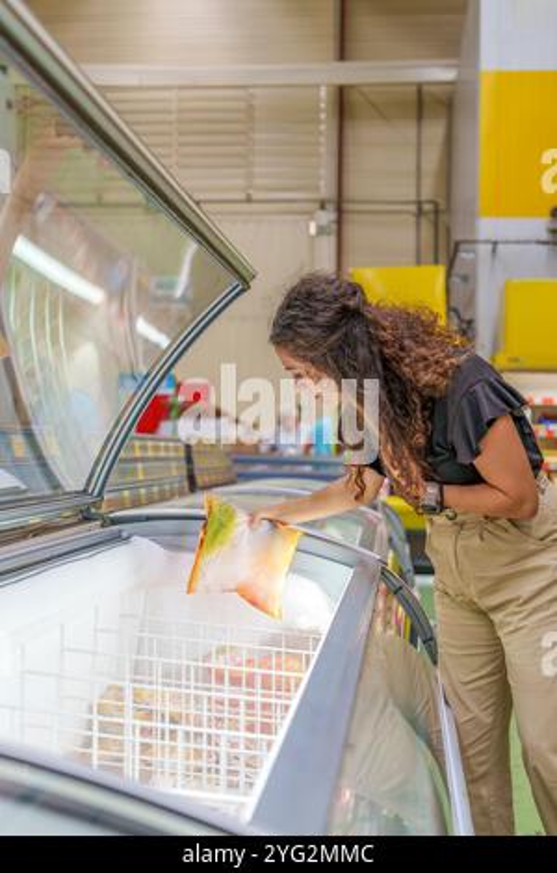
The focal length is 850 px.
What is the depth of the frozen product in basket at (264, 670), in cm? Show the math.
Edges: (207, 663), (305, 674)
Real size: about 19.5 cm
Size in pixels = sqrt((305 - 207)^2 + (674 - 663)^2) = 99 px
Distance = focal length * real size / size in pixels = 850 * 19.5 / 99 = 167.4 cm
